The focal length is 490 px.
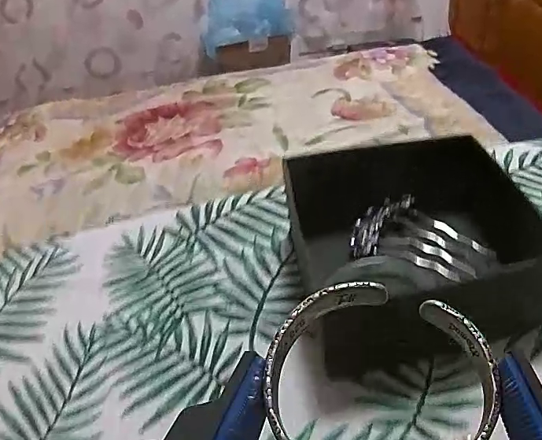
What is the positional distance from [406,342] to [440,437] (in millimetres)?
49

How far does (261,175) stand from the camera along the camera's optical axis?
903 mm

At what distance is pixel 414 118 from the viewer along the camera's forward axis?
104.6 cm

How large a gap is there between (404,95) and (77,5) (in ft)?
4.653

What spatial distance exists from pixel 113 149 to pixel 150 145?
9.4 cm

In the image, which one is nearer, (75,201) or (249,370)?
(249,370)

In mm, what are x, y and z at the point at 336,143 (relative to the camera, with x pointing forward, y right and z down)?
(1000, 134, -160)

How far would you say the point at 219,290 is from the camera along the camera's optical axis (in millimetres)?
297

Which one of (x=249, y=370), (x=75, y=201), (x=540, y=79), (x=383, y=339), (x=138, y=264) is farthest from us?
(x=540, y=79)

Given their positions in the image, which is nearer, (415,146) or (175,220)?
(415,146)

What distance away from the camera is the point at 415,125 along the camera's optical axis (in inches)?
39.83

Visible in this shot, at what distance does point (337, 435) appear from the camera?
0.685ft

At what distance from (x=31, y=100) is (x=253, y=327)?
2044 mm

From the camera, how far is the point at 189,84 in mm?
1315

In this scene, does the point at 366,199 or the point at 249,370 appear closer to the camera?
the point at 249,370

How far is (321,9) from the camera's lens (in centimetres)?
198.6

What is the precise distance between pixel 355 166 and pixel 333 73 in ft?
3.488

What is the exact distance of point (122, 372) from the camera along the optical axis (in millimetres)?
255

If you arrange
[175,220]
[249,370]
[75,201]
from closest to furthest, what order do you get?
1. [249,370]
2. [175,220]
3. [75,201]

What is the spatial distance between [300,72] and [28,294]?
1.131 meters

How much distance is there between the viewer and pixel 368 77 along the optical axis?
1258mm

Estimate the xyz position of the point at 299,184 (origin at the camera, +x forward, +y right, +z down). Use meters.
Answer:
(0.304, 0.018, -0.022)

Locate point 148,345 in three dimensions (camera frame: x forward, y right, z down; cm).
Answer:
(26.9, -7.3, 7.1)
